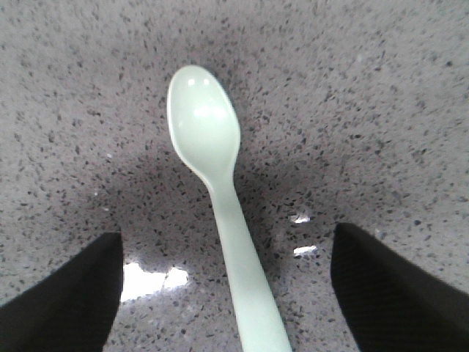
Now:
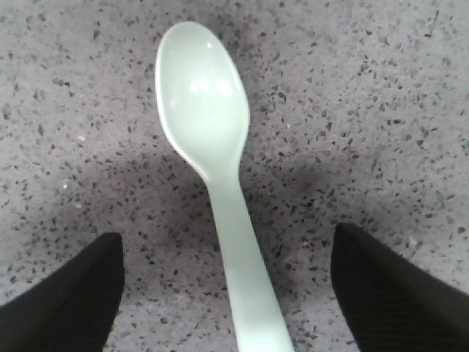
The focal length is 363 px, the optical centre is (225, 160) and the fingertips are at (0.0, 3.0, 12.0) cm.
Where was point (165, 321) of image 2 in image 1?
[177, 304]
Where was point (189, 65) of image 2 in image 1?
[192, 97]
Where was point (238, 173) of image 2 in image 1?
[233, 181]
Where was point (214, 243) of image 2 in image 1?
[215, 237]
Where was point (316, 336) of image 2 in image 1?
[303, 315]
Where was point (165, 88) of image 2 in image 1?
[175, 115]
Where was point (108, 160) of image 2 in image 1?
[129, 172]
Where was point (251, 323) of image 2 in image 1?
[249, 309]
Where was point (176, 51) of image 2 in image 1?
[183, 87]
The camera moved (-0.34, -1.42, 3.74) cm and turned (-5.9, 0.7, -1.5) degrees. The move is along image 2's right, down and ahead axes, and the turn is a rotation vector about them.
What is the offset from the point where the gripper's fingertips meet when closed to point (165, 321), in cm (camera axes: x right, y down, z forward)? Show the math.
Same point in image 1: (177, 304)
Lens distortion: small
With the camera's turn undone = (177, 304) rotated by (5.9, -0.7, 1.5) degrees = (171, 261)
Shift in y = 261 − 321 = -60 px
Pixels from centre = 261 − 160 = 101 px
Depth = (focal length × move down − pixels from centre × move ahead) ÷ shift = (363 × (-1.42) − 101 × 3.74) ÷ (-60) = (-515.46 − 377.74) ÷ (-60) = -893.2 ÷ (-60) = 14.9 cm
Right of the camera = (x − centre x) × depth ÷ focal length = (165 − 225) × 14.9 ÷ 363 = -2.5 cm
Down from the camera = (y − centre y) × depth ÷ focal length = (321 − 160) × 14.9 ÷ 363 = 6.6 cm
From the fingertips = (right, down, depth) − fingertips = (-2.5, 6.6, 14.9) − (0.0, 3.0, 12.0) = (-2.5, 3.6, 2.9) cm
Is that point where the fingertips would close? no
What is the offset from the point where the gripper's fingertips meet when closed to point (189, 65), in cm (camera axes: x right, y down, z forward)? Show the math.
Same point in image 1: (192, 97)
Lens distortion: small
With the camera's turn undone = (192, 97) rotated by (5.9, -0.7, 1.5) degrees = (189, 57)
Shift in y = 57 − 65 = -8 px, too small to triangulate
Depth ≈ 13.3 cm
Right of the camera = (x − centre x) × depth ÷ focal length = (189 − 225) × 13.3 ÷ 363 = -1.3 cm
Down from the camera = (y − centre y) × depth ÷ focal length = (65 − 160) × 13.3 ÷ 363 = -3.5 cm
From the fingertips = (right, down, depth) − fingertips = (-1.3, -3.5, 13.3) − (0.0, 3.0, 12.0) = (-1.3, -6.5, 1.3) cm
Is that point where the fingertips would close? no
